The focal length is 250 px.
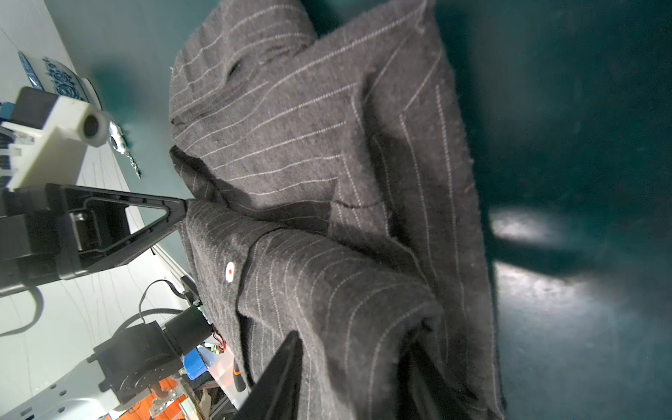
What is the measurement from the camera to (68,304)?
1.890 ft

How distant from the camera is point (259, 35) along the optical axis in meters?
0.105

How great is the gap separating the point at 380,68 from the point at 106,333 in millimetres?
897

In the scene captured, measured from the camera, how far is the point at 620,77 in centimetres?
6.0

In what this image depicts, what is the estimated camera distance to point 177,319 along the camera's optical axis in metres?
0.427

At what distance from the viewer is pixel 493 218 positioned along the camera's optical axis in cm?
9.2

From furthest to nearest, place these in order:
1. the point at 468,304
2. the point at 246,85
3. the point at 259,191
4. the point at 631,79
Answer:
the point at 259,191, the point at 246,85, the point at 468,304, the point at 631,79

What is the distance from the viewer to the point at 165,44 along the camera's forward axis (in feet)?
0.674

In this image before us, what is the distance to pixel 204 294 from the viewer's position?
219 mm

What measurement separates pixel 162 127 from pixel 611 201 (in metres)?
0.359

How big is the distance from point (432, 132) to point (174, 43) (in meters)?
0.220

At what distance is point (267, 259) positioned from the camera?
0.129 m

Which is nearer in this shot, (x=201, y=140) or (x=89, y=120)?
(x=201, y=140)

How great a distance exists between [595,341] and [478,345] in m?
0.038

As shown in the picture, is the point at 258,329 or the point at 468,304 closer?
the point at 468,304

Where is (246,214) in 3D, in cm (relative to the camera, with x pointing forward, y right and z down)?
(19.3, -6.9, 0.3)

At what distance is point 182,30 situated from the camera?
0.181m

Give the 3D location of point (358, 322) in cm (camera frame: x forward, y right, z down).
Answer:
(7.6, 0.7, 3.3)

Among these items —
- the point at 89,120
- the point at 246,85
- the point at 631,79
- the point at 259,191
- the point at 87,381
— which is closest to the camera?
the point at 631,79

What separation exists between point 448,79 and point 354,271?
6.6 centimetres

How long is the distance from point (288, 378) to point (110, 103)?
0.499 metres

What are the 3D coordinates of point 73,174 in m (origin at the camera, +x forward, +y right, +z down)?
(0.210, -0.216, -0.027)
